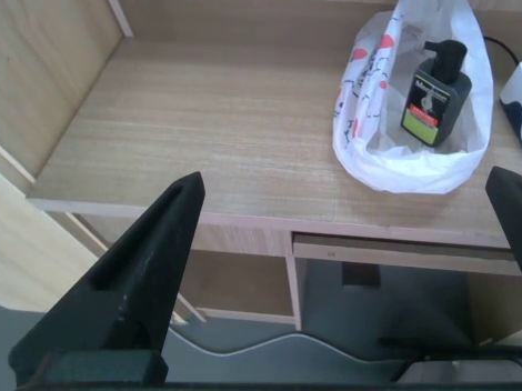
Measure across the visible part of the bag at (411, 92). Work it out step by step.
Physical size ≈ 17.4 cm
Opposite edges: (340, 92), (492, 92)
Size in the image = 492 − 340 = 152 px
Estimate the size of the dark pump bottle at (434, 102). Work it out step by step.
Physical size ≈ 12.6 cm
Opposite edges: (421, 140), (457, 41)
Size in the image = √((457 − 421)² + (140 − 41)²) = 105 px
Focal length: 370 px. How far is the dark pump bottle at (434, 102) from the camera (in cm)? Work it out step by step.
Depth = focal length × physical size / size in the image = 370 × 12.6 / 105 = 44.4 cm
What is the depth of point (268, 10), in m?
0.64
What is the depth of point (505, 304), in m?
0.85
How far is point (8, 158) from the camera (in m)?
0.41
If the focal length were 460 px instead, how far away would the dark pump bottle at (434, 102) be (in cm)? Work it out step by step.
Depth = focal length × physical size / size in the image = 460 × 12.6 / 105 = 55.2 cm
